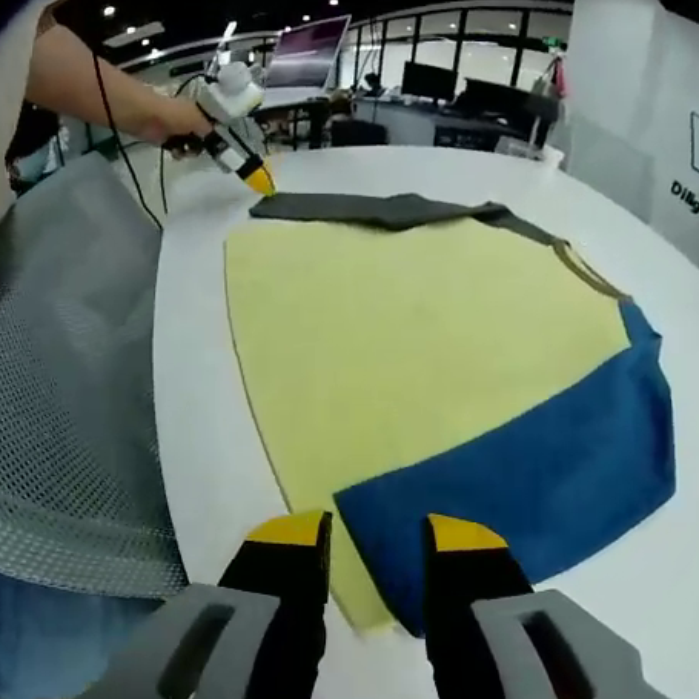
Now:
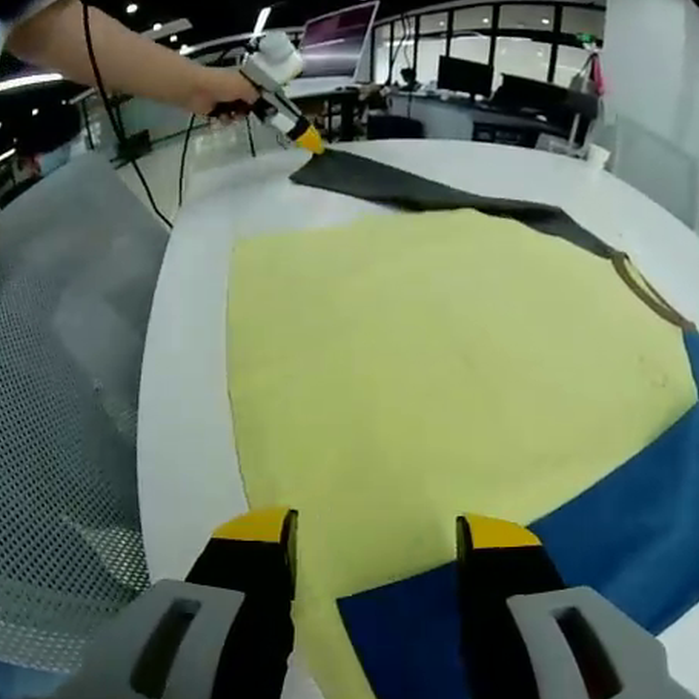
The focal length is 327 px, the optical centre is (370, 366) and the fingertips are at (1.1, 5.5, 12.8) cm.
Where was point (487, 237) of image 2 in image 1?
[442, 232]
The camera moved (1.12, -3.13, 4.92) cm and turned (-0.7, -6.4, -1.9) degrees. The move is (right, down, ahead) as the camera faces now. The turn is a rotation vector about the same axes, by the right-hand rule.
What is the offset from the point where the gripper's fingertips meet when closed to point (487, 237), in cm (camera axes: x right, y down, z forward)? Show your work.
In image 1: (442, 232)
Lens distortion: noticeable, but triangulation still works here
Corrected for the turn = (442, 232) rotated by (0.7, 6.4, 1.9) degrees = (487, 226)
Shift in y = 226 − 237 = -11 px
Pixels from centre = 226 − 366 = -140 px
Depth = (focal length × move down − pixels from centre × move ahead) / shift = (327 × (-3.13) − (-140) × 4.92) / (-11) = (-1023.51 − (-688.8)) / (-11) = -334.71 / (-11) = 30.4 cm
Right of the camera ≈ 12.1 cm
Down from the camera ≈ -13.3 cm
From the fingertips = (right, down, depth) − fingertips = (12.1, -13.3, 30.4) − (1.1, 5.5, 12.8) = (11.0, -18.8, 17.6) cm
Is that point where the fingertips would close? no
